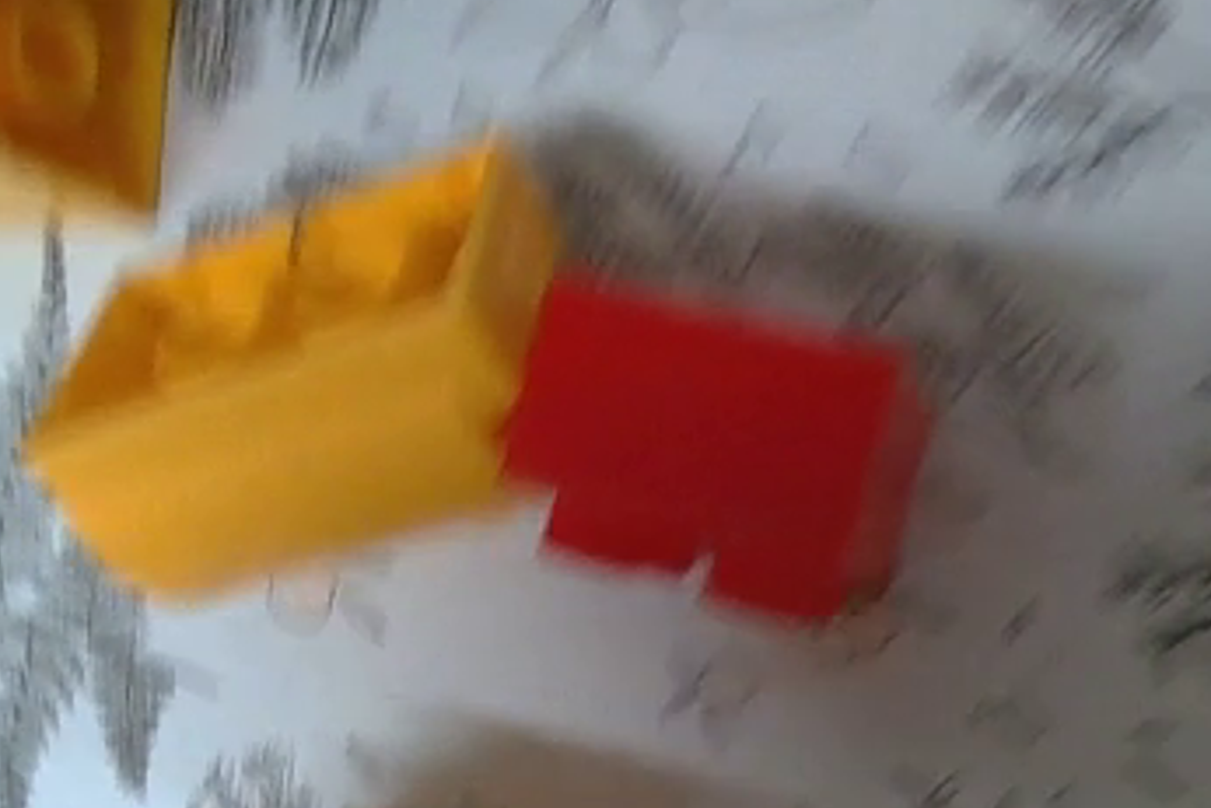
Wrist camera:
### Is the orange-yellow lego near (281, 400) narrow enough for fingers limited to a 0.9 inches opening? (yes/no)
No.

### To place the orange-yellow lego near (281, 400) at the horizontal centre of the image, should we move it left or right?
Right.

